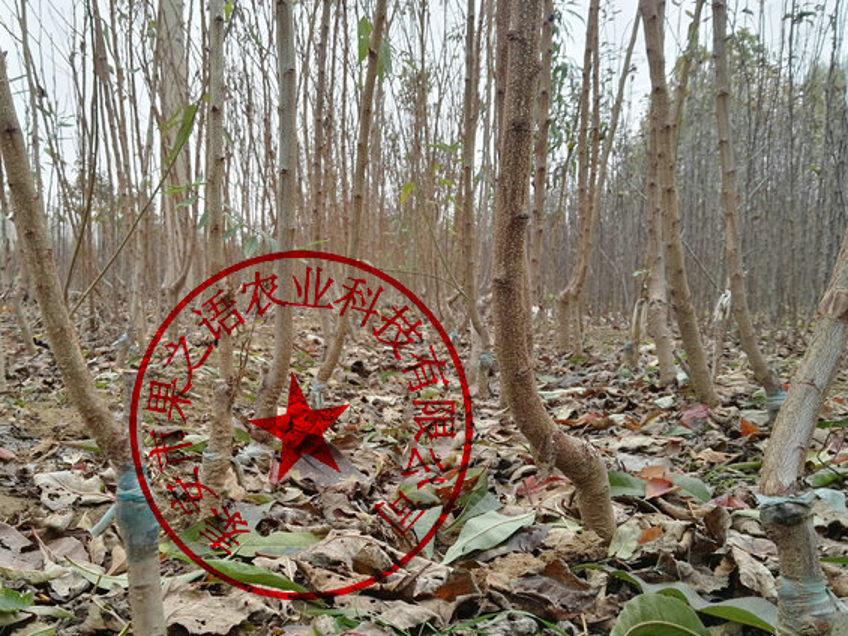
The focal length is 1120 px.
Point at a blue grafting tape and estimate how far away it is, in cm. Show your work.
Location: (135, 515)
Edges: (123, 470), (144, 551)
Apparent size = sqrt((144 - 123)^2 + (551 - 470)^2) = 84 px
Physical size ≈ 4.3 cm
Depth = focal length * physical size / apparent size = 1120 * 4.3 / 84 = 57.3 cm
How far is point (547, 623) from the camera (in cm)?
75.7
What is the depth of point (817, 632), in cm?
64.0
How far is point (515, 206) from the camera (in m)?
0.727
